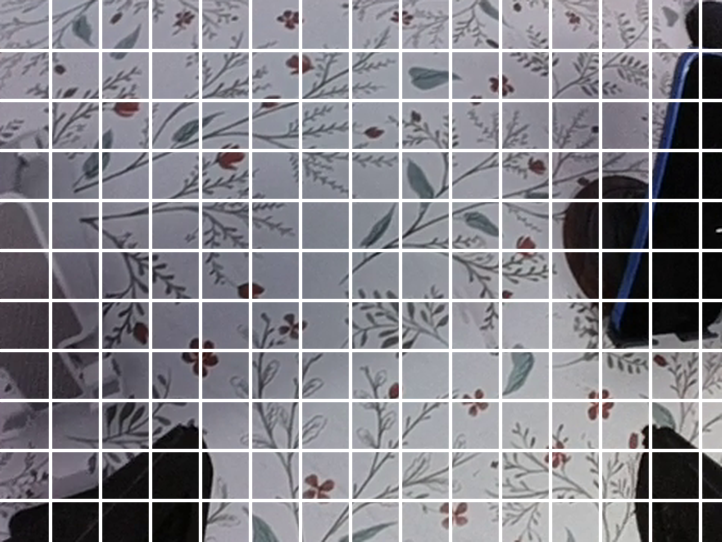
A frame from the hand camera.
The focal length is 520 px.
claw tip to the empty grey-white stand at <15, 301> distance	176mm
